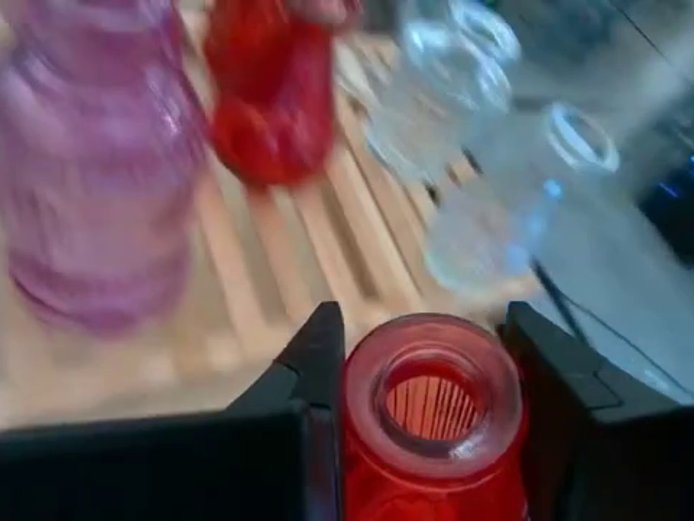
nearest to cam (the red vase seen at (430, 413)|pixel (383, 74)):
the red vase seen at (430, 413)
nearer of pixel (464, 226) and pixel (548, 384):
pixel (548, 384)
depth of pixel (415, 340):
3 inches
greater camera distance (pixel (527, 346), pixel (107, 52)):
pixel (107, 52)
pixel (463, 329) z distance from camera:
3 inches
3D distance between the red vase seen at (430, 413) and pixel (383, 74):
13 inches
